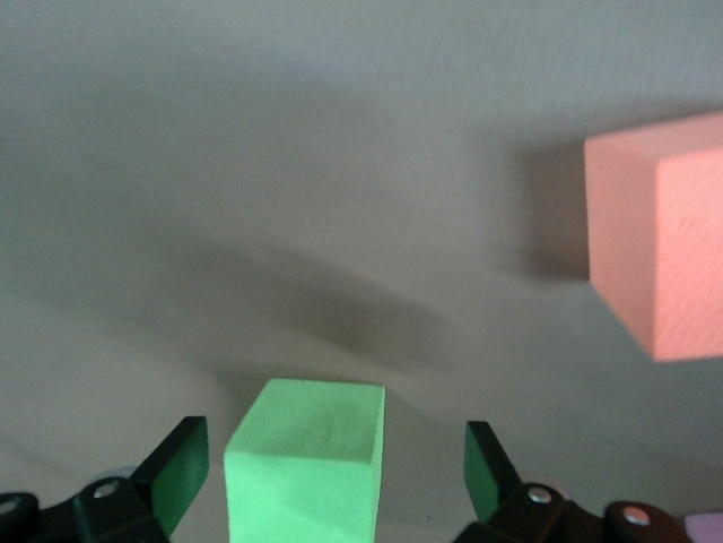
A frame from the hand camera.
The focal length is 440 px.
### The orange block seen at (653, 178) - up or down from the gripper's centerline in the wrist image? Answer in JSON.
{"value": "up"}

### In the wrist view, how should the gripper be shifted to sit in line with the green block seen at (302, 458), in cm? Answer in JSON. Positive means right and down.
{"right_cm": -1.2, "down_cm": 0.3}

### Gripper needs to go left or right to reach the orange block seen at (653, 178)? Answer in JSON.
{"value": "right"}

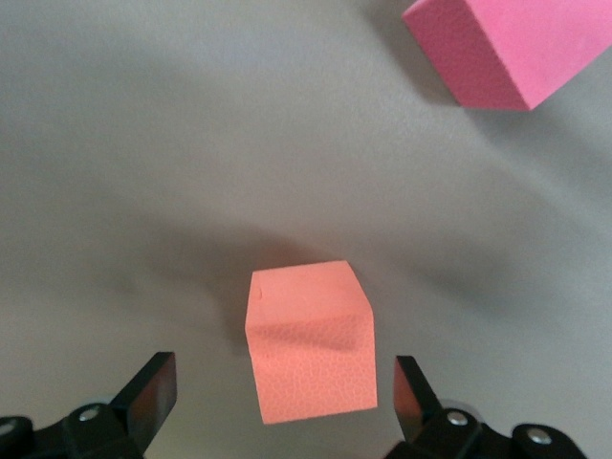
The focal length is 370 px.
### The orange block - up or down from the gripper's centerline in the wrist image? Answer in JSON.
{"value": "up"}

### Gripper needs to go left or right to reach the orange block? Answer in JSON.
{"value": "right"}

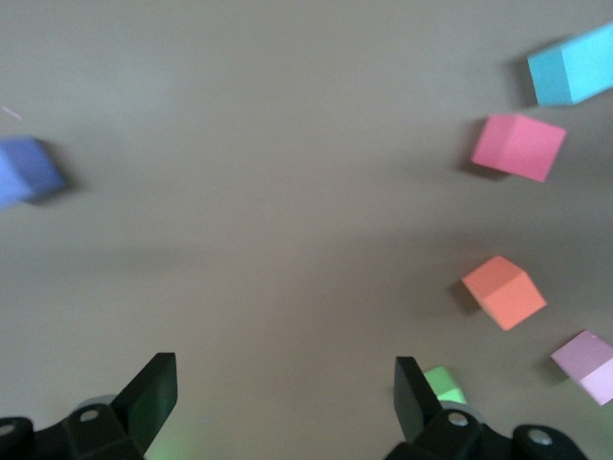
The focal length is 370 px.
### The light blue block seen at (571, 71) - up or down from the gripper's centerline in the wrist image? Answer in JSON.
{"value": "up"}

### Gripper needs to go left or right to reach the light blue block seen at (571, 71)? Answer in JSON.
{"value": "right"}

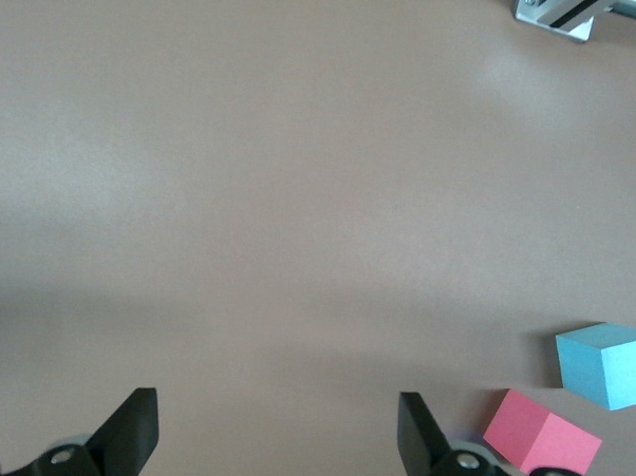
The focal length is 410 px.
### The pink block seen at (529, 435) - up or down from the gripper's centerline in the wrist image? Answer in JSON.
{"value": "down"}

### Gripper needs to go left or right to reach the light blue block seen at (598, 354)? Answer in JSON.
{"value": "right"}

